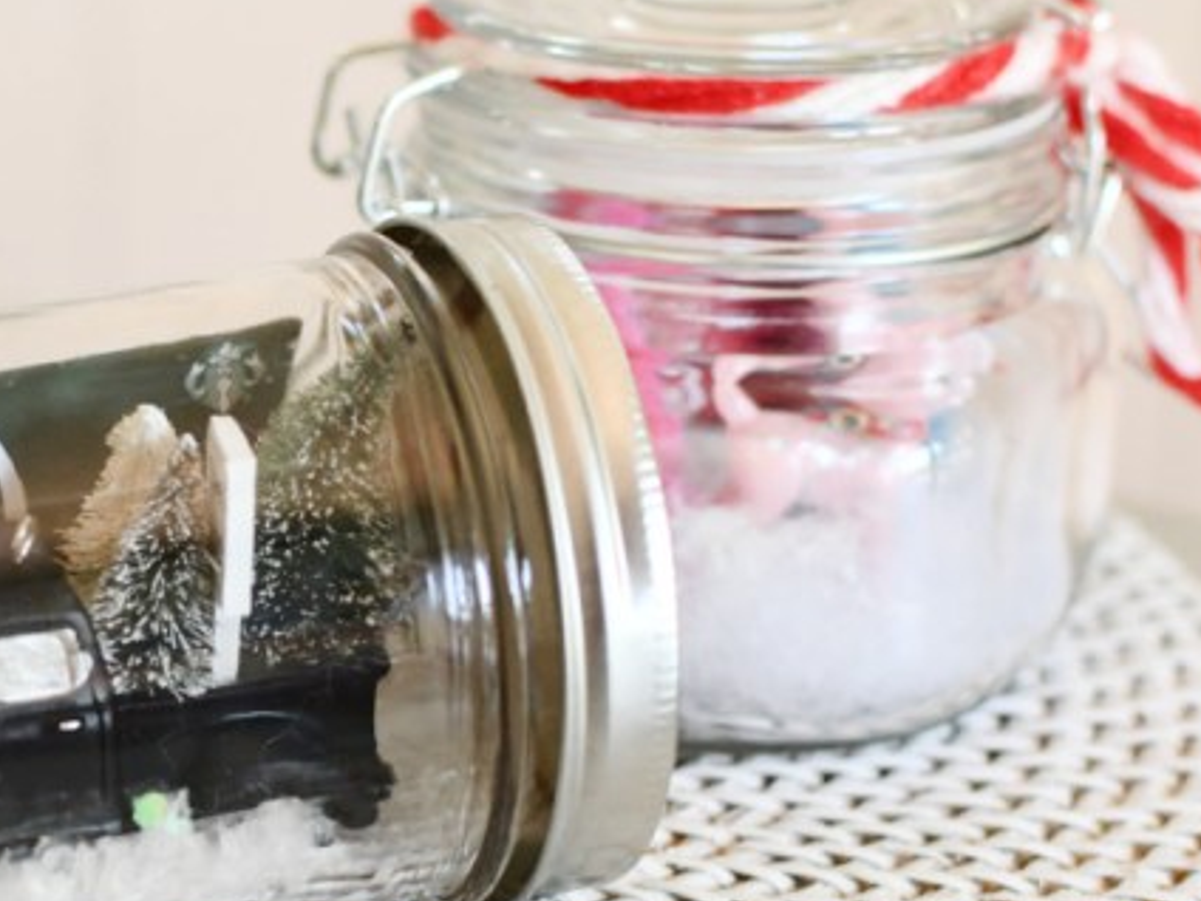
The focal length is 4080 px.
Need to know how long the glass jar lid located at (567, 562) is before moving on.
About 87 mm.

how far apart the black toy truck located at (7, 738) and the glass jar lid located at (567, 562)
About 77 mm.

